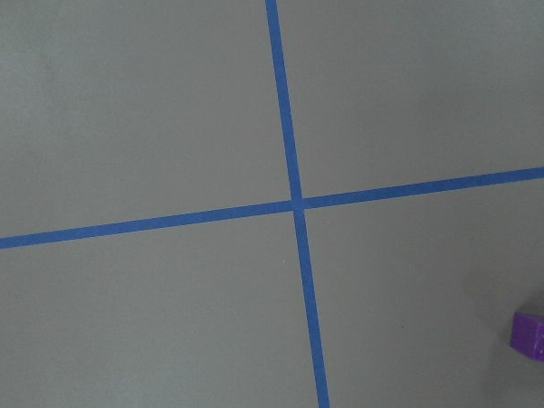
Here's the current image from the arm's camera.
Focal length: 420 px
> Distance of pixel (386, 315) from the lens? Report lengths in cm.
37.7 cm
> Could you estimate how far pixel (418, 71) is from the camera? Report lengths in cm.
37.7 cm
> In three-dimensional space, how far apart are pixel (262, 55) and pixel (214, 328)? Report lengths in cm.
25.4 cm
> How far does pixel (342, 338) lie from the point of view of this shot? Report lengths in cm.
37.9 cm
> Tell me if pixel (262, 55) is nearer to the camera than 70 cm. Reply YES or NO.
YES
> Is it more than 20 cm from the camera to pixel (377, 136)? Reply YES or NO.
YES
